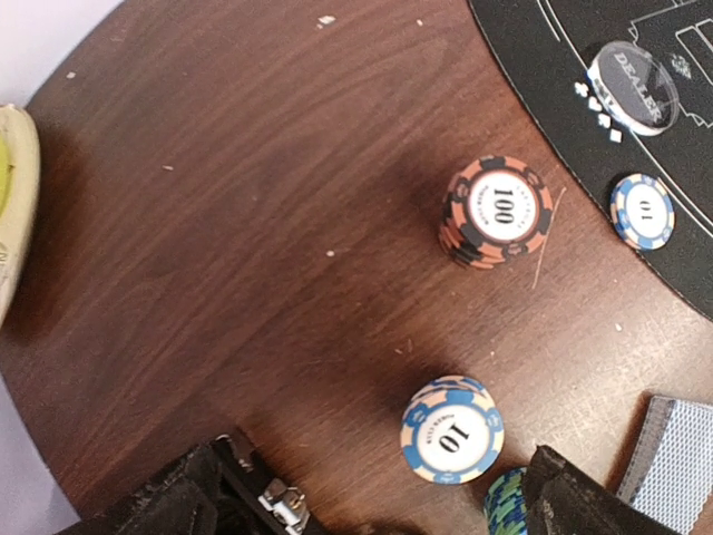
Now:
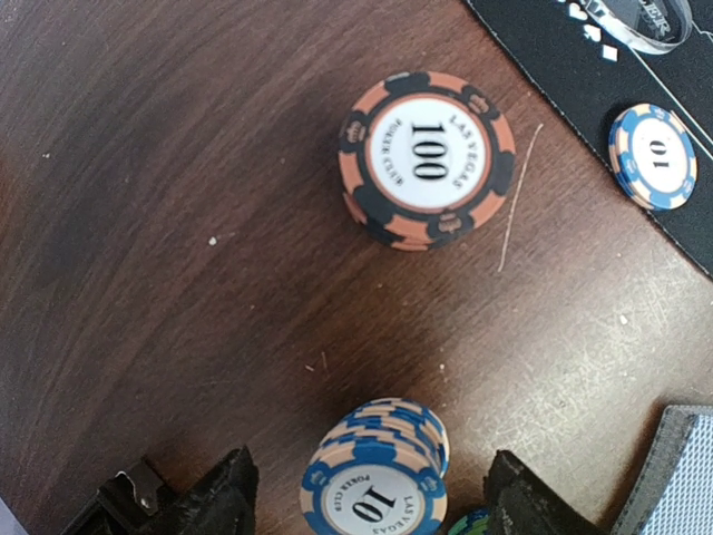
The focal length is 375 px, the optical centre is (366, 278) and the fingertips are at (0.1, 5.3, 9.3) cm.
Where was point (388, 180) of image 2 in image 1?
[480, 221]
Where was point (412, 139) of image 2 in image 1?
[494, 198]
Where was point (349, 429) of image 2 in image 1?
[436, 386]
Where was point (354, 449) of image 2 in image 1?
[446, 394]
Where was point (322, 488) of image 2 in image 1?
[420, 425]
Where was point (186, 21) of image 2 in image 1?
[308, 79]
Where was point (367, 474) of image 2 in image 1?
[453, 412]
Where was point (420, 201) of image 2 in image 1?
[498, 235]
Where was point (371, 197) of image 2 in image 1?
[470, 231]
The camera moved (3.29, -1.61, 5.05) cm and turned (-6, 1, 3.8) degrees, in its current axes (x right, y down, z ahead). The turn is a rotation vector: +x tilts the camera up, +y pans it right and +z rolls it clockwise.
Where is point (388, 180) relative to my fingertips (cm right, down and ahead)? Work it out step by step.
Same point in image 1: (480, 221)
Lens distortion: small
Without the rotation = (480, 221) rotated by (6, -1, -3.8) degrees = (470, 173)
Parallax in x = 470 - 388 = 82 px
Pixels from centre = 470 - 366 = 104 px
Depth = (focal length * move right - pixels from centre * move ahead) / parallax = (375 * 3.29 - 104 * 5.05) / 82 = (1233.75 - 525.2) / 82 = 708.55 / 82 = 8.6 cm
Right of the camera = (x - centre x) * depth / focal length = (388 - 366) * 8.6 / 375 = 0.5 cm
Down from the camera = (y - centre y) * depth / focal length = (180 - 278) * 8.6 / 375 = -2.2 cm
From the fingertips = (right, down, depth) - fingertips = (0.5, -2.2, 8.6) - (0.1, 5.3, 9.3) = (0.4, -7.5, -0.7) cm
Is that point where the fingertips would close? no
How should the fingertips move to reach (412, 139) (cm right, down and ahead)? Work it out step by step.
Same point in image 1: (494, 198)
Lens distortion: too large to triangulate
Depth by eye ≈ 7.9 cm
Right of the camera ≈ 1.0 cm
Down from the camera ≈ -3.1 cm
From the fingertips = (right, down, depth) - fingertips = (1.0, -3.1, 7.9) - (0.1, 5.3, 9.3) = (0.9, -8.4, -1.4) cm
Is that point where the fingertips would close? no
